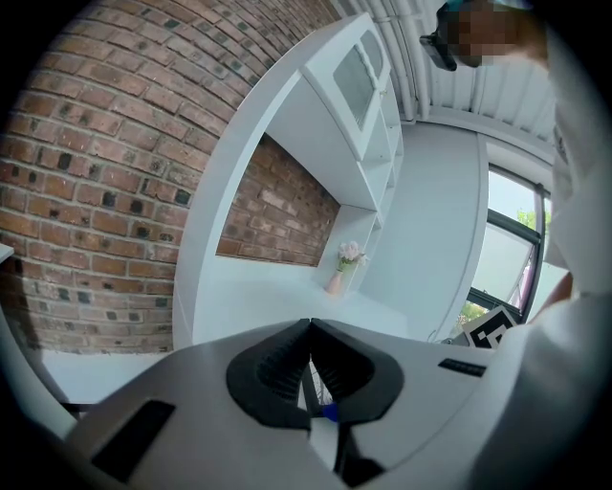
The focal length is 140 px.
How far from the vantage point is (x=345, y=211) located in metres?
0.84

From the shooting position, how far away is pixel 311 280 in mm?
850

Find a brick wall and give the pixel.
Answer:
(86, 191)

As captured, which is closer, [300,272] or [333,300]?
[333,300]

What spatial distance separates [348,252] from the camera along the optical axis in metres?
0.66

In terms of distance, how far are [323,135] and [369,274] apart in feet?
3.52

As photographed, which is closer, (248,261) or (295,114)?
(295,114)

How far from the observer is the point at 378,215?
2.519 feet

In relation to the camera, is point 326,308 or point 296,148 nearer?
point 296,148

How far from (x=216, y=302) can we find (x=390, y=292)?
117.1 cm

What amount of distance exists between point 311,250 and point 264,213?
43.4cm

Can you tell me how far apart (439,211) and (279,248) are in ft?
4.24

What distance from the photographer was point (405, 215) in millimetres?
1082

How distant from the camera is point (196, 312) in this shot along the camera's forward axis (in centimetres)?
18.0

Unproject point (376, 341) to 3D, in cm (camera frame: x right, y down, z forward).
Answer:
(3.7, 5.3, 6.9)

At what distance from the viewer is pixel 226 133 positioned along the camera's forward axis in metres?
0.28

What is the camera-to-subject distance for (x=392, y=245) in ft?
3.60

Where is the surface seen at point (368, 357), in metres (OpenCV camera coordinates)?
(0.027, 0.051, 0.054)
